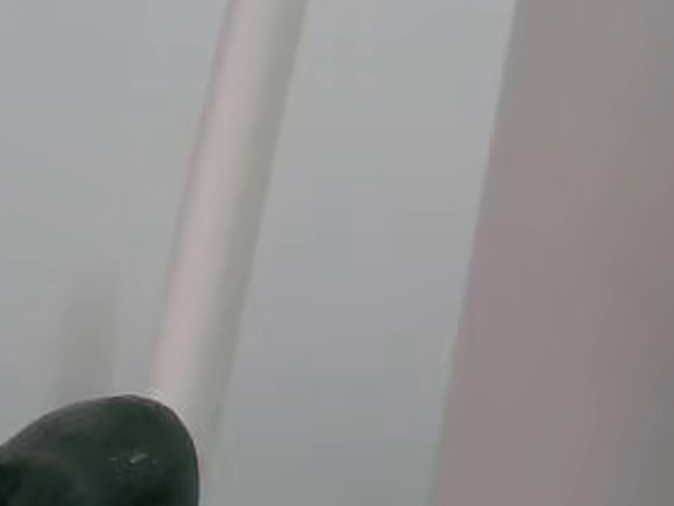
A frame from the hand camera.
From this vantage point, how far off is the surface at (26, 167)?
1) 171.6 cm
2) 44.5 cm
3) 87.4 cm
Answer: 2
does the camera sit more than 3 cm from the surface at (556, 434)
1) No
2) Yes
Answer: 2
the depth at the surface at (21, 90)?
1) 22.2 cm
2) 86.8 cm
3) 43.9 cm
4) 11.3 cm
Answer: 3
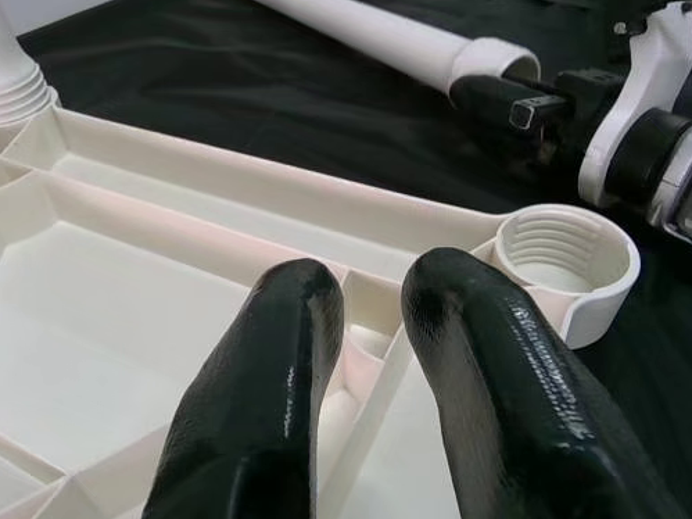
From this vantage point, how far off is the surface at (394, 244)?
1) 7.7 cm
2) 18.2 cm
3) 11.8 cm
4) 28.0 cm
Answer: 4
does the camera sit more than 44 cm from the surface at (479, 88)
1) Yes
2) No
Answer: 2
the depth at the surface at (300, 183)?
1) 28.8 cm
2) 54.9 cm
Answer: 1
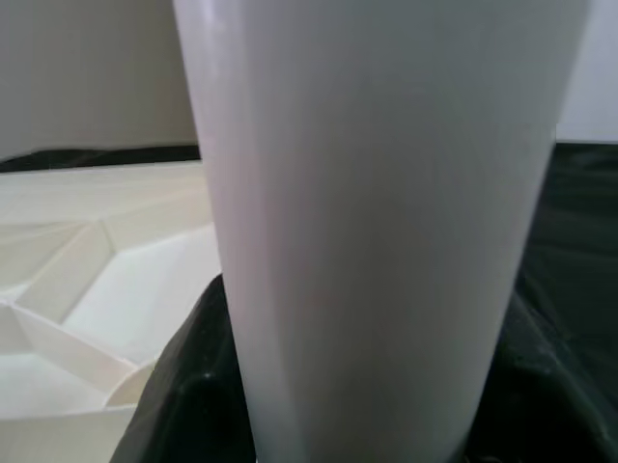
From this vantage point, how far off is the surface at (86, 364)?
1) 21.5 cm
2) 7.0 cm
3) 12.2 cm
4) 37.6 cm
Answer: 1
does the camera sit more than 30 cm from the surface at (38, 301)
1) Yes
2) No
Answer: 2
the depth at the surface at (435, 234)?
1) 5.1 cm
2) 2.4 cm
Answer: 1
